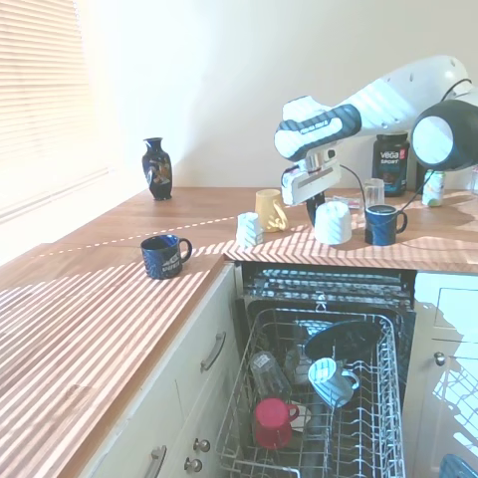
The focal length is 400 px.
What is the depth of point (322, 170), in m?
1.074
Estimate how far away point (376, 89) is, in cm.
71.0
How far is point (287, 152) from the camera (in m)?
0.895
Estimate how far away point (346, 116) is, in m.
0.743
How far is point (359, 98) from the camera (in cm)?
73.1
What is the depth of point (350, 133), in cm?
76.2
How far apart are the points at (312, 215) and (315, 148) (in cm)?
25.1
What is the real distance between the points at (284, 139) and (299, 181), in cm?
17.3
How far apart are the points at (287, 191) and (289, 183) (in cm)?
2.2
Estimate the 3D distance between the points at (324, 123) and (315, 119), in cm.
2.7
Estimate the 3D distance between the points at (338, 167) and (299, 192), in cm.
15.4
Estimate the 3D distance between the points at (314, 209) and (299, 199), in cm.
7.2
